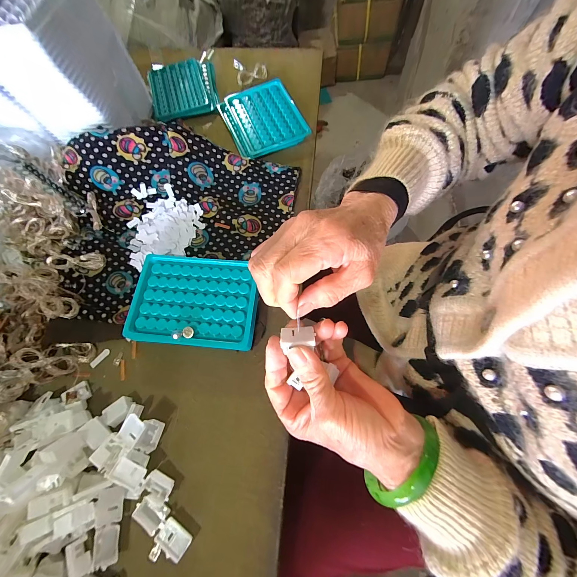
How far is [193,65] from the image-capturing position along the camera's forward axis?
1.447 ft

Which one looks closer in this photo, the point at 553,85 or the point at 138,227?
the point at 553,85

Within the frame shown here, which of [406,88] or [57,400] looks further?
[406,88]

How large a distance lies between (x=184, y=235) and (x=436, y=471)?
0.343 meters

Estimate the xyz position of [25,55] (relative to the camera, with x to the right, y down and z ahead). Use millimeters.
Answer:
(-261, -231, 258)

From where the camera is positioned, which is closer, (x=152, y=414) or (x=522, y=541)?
(x=522, y=541)

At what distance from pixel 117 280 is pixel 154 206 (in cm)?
10.6

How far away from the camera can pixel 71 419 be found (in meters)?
0.241

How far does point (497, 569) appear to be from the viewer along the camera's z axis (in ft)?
0.571

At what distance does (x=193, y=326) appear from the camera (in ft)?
0.894

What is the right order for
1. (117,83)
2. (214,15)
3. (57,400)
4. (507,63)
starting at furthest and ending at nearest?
(214,15) > (117,83) > (57,400) > (507,63)

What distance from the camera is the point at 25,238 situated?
1.096ft

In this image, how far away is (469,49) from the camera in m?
0.893

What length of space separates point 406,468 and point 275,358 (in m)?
0.124

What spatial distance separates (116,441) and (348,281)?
254 millimetres

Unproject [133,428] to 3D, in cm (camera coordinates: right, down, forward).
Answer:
(-14.4, 13.0, 24.1)

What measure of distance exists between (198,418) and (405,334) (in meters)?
0.245

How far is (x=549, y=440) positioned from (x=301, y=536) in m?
0.251

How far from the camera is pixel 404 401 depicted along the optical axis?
0.276 m

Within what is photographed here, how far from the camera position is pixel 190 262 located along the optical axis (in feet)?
0.979

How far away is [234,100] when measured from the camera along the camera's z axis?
0.409m

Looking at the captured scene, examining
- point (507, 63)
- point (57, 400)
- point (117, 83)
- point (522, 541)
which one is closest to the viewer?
point (522, 541)

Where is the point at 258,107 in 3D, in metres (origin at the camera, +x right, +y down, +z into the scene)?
(-0.047, -0.281, 0.403)
